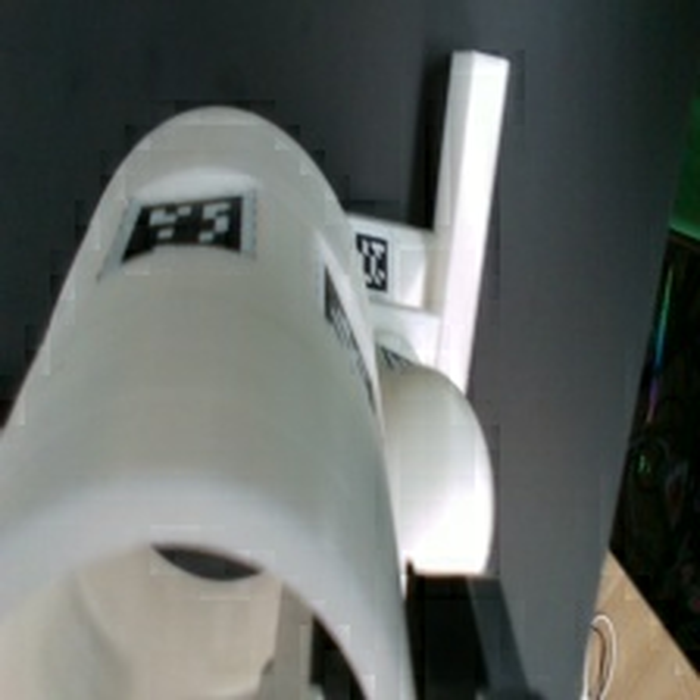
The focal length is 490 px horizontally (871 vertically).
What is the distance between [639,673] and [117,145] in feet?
5.372

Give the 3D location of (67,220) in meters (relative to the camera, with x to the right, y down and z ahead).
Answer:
(-0.156, -0.038, 0.269)

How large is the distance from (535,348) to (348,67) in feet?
0.551

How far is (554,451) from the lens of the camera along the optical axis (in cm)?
36.0

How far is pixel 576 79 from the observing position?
0.313 metres

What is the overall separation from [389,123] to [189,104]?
0.114 m

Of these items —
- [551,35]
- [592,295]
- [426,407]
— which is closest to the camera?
[426,407]

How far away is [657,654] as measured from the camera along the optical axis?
1.449 m

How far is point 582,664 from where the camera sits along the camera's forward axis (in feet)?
1.324

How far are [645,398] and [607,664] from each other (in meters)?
0.493

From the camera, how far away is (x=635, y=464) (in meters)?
1.242

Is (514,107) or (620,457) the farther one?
(620,457)

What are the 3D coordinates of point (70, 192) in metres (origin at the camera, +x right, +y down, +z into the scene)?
(-0.153, -0.046, 0.267)

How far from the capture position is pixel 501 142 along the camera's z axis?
1.020 ft

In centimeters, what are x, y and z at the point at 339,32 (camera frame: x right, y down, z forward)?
(-0.9, -10.0, 28.1)

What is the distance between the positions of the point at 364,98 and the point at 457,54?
0.185 feet

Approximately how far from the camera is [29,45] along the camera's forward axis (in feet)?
0.825

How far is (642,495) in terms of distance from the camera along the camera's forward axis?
49.81 inches

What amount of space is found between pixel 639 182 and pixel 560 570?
169mm

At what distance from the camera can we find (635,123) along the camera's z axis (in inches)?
12.83

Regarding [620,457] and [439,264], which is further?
[620,457]

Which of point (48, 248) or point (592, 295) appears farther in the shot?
point (592, 295)

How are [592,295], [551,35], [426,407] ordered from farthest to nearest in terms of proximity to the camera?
[592,295], [551,35], [426,407]
